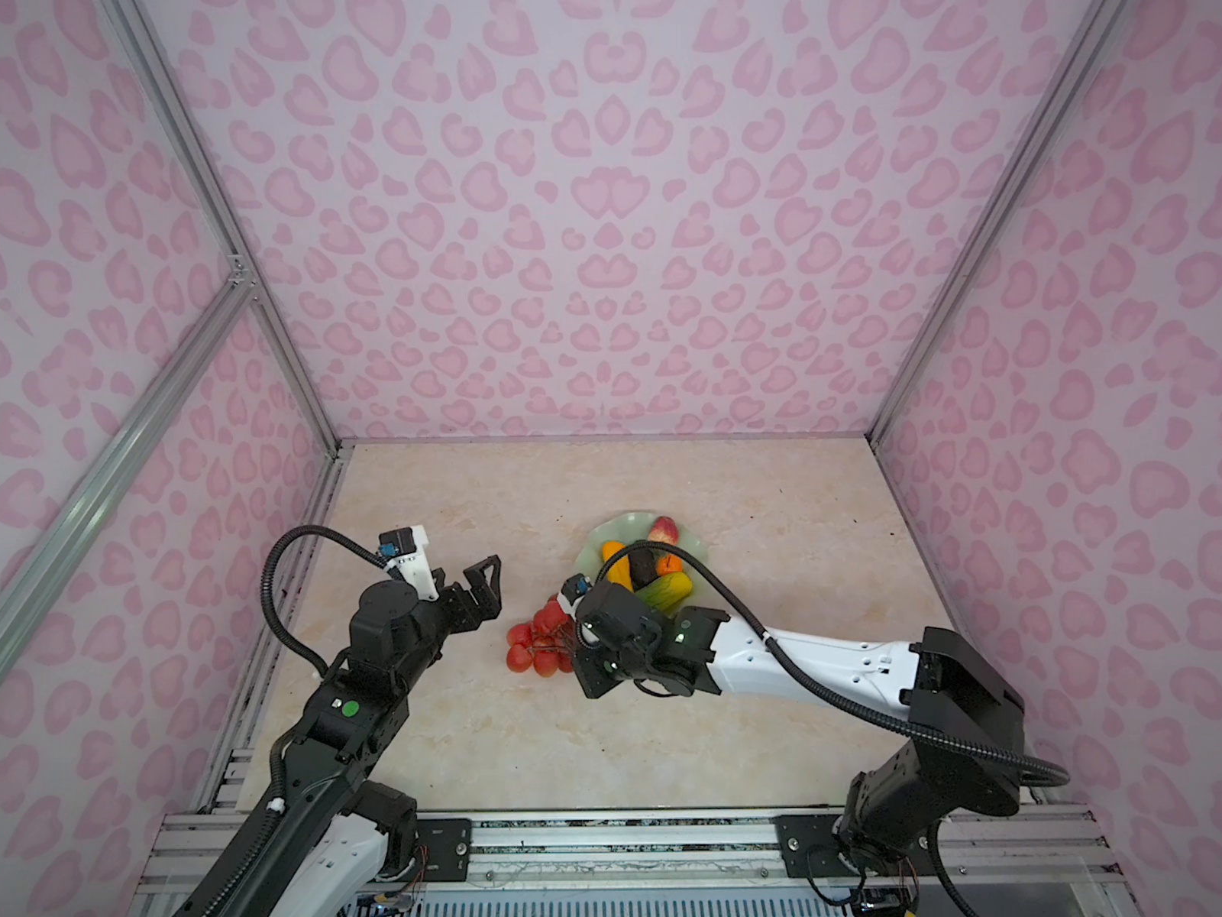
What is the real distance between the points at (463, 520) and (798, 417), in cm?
74.3
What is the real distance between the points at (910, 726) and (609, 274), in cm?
81.0
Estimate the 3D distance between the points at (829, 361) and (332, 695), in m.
1.039
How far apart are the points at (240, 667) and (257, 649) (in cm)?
3.7
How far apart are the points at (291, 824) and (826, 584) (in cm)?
87.2
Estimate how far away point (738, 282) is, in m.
1.003
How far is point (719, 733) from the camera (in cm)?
84.6
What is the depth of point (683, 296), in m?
1.026
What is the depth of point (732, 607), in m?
0.586
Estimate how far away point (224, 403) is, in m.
0.924
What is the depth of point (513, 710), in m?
0.871
